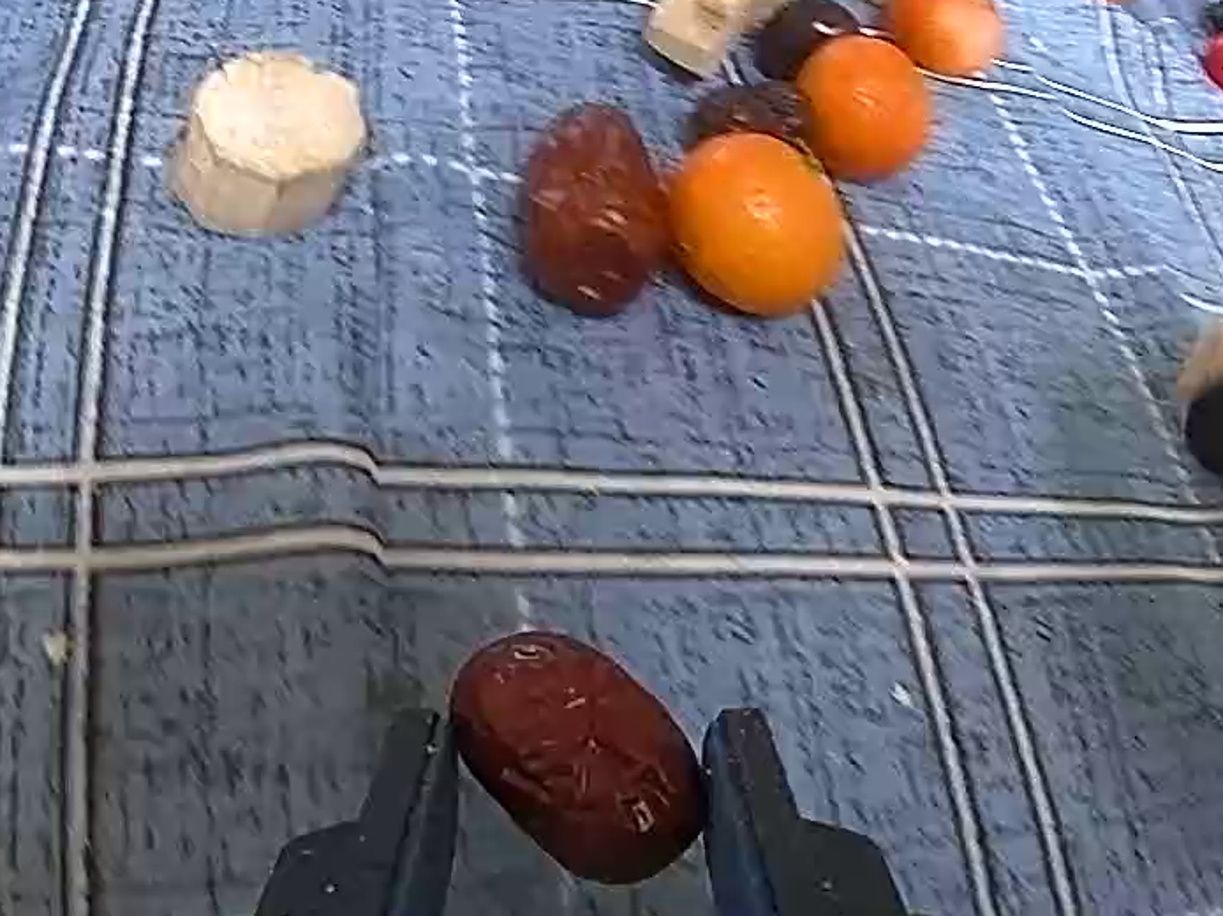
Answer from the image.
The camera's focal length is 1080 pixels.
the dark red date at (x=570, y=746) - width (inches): 0.8
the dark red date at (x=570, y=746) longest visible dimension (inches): 1.2
